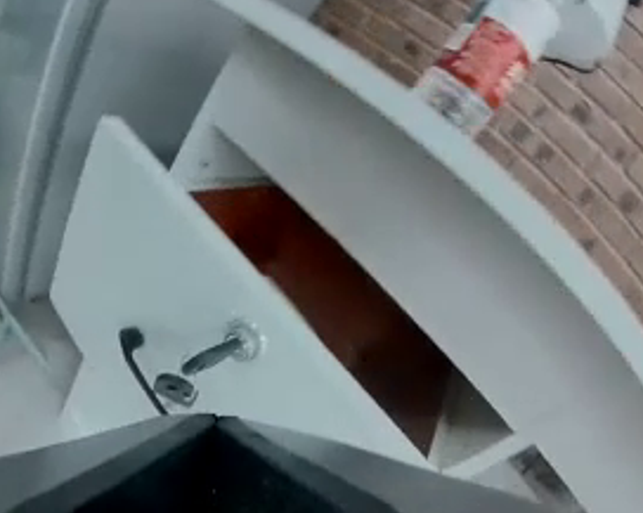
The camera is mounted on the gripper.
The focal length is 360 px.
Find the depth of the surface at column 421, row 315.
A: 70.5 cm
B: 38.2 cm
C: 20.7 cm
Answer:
C
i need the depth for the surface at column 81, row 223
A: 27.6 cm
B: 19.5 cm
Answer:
B
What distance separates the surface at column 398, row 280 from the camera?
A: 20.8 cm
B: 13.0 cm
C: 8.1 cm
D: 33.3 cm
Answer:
A
